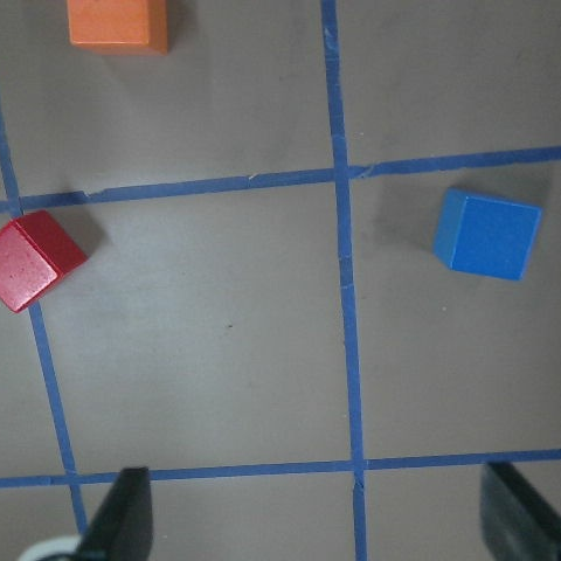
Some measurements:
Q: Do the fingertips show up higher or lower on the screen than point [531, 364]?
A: Lower
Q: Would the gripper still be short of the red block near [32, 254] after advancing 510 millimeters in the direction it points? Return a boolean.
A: False
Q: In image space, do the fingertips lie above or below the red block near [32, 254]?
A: Below
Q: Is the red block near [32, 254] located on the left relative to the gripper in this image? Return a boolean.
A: True
